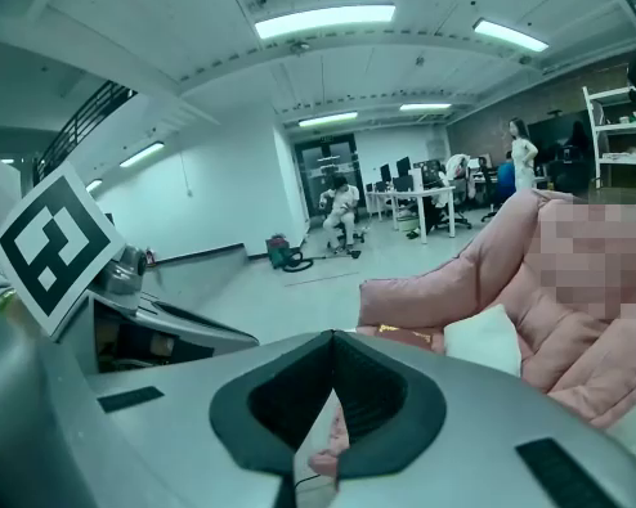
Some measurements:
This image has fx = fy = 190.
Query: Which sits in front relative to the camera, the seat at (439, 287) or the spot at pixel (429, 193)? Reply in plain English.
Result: The seat at (439, 287) is closer.
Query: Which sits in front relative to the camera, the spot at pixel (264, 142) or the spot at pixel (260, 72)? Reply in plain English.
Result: The spot at pixel (260, 72) is closer.
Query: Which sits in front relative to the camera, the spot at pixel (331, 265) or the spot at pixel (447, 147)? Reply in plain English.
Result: The spot at pixel (331, 265) is closer.
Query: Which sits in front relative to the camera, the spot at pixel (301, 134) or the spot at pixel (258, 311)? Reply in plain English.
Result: The spot at pixel (258, 311) is closer.
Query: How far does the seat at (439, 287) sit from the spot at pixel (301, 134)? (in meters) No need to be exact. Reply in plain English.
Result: Best guess: 4.8m.
